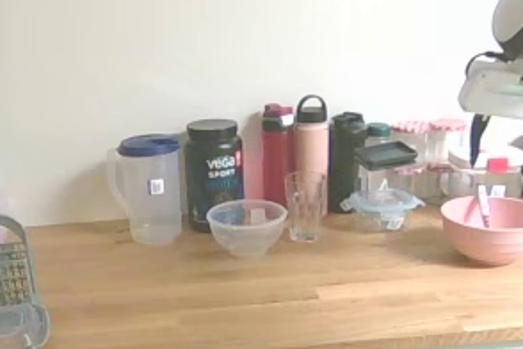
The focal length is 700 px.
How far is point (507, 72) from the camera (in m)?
1.044
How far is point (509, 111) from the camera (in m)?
1.079
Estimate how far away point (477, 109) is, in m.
1.081
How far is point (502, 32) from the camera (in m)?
0.909
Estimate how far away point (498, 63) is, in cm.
105.1
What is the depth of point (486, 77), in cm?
105.0
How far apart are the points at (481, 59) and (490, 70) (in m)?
0.022
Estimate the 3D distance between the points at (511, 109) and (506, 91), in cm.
3.1
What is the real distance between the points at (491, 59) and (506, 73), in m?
0.030
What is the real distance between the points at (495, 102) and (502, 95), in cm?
1.4
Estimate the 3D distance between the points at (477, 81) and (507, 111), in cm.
7.3
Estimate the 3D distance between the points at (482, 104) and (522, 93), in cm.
5.8
